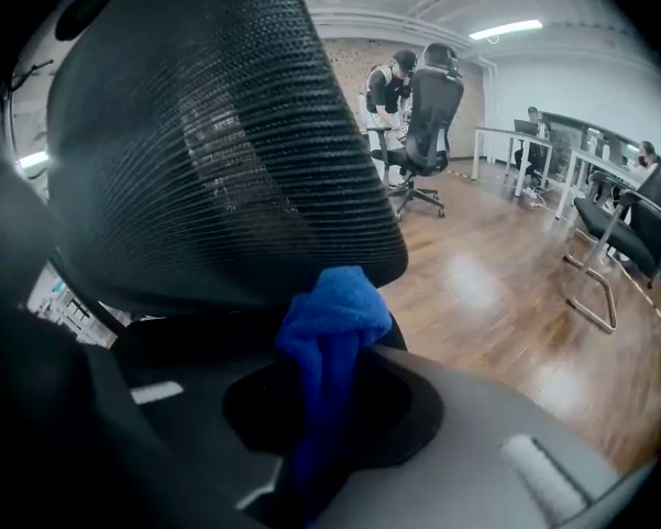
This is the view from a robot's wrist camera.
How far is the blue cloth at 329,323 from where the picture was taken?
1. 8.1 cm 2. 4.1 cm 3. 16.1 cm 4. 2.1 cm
1
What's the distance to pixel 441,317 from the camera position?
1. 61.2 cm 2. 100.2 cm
1
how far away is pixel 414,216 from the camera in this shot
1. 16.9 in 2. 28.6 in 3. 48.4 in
3
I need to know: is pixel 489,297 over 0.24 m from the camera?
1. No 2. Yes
2
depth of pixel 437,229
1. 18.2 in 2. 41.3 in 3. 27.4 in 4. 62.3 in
2
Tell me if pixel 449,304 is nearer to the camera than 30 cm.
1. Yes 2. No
2
